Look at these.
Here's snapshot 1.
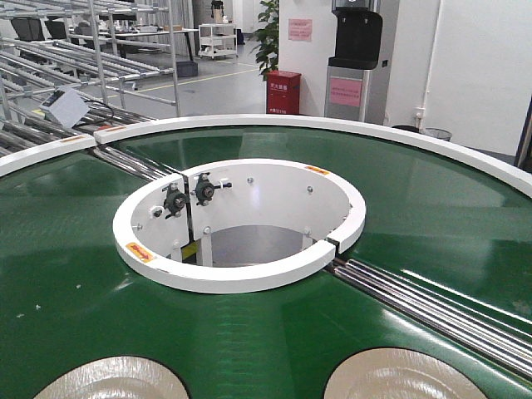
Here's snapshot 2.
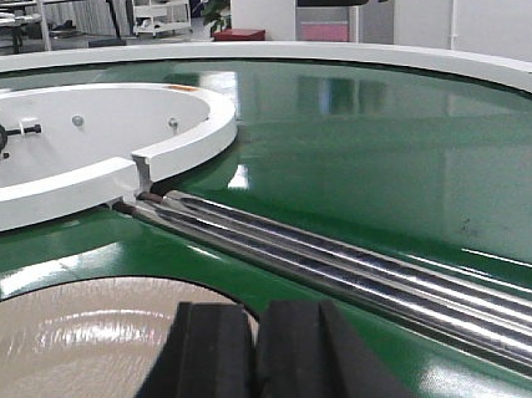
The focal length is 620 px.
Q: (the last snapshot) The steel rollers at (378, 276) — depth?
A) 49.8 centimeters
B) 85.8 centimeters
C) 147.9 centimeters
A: A
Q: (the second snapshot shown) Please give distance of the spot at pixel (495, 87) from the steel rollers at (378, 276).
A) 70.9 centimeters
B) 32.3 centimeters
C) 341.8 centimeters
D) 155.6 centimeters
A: A
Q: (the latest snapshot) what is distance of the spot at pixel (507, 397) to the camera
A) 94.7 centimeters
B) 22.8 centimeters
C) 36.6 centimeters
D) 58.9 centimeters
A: C
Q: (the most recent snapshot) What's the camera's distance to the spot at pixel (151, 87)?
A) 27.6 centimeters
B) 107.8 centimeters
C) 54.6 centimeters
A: B
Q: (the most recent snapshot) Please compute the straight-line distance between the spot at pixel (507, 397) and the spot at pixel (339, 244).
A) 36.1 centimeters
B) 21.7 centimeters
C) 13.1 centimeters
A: B
